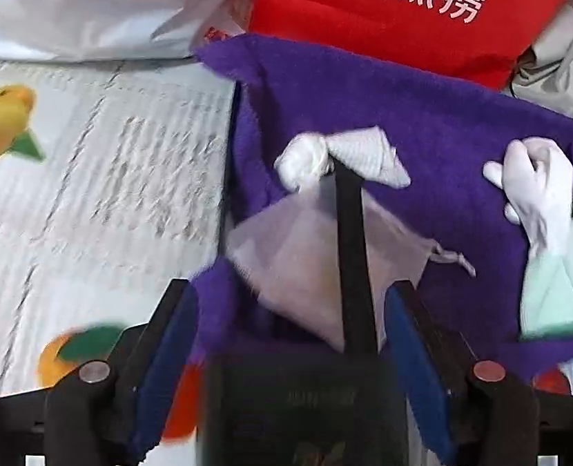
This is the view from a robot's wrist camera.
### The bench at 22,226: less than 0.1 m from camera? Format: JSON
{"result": false}

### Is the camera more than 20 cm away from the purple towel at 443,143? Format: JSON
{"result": true}

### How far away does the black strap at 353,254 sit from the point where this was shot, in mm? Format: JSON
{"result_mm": 210}

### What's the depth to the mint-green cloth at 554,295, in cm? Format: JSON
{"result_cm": 24.8}

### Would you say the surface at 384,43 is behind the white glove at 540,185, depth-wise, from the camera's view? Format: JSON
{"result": true}

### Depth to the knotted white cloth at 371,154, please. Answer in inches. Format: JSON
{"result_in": 10.4}

